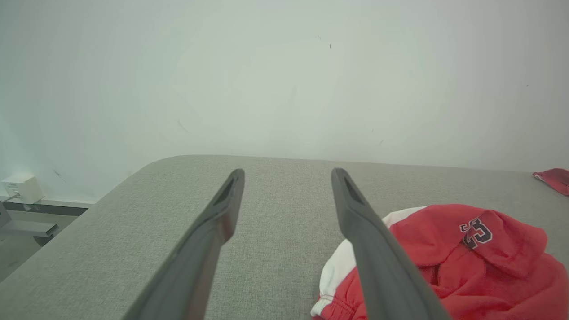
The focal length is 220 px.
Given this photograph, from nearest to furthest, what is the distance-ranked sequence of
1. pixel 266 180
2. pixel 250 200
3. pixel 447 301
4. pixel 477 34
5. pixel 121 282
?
pixel 447 301 → pixel 121 282 → pixel 250 200 → pixel 266 180 → pixel 477 34

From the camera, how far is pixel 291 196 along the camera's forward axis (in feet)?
1.125

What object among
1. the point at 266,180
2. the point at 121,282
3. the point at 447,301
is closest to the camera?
the point at 447,301

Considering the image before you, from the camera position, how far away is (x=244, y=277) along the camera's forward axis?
0.724 feet

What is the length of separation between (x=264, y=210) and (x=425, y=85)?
565mm

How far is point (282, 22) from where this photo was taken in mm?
542

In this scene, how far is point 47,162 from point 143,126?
39.5 centimetres

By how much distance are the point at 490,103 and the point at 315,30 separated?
1.764 ft

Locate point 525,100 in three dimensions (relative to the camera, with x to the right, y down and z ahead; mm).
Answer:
(692, -173, 589)

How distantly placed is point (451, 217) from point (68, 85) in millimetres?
927

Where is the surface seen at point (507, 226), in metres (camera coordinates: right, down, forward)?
(0.235, 0.070, 0.213)

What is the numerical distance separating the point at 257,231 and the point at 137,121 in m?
0.577

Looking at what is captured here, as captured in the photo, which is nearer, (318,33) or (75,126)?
(318,33)

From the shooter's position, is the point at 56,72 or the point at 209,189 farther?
the point at 56,72

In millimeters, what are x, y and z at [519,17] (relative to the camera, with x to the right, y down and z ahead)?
(598, -364, 516)

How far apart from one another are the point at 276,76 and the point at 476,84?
0.549 metres

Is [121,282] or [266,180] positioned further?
[266,180]

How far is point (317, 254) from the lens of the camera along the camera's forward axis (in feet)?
0.809

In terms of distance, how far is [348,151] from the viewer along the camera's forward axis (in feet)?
2.169

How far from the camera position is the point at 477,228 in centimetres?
21.9

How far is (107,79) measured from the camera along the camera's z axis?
59.6 cm

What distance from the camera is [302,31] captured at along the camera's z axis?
0.548 meters

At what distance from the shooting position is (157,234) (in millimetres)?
271
